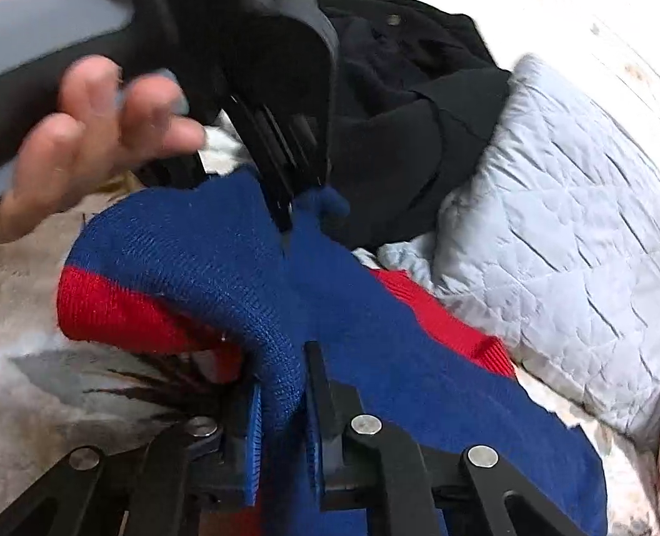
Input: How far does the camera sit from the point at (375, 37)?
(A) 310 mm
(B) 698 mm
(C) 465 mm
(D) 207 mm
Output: (C)
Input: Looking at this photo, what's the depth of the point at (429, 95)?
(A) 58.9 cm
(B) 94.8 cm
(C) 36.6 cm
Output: (C)
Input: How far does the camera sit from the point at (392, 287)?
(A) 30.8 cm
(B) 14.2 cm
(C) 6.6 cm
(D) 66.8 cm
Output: (A)
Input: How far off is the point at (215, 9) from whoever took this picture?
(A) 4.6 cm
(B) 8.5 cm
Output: (B)
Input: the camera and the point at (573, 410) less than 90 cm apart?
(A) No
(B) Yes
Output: (B)
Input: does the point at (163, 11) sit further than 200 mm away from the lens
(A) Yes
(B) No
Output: (B)
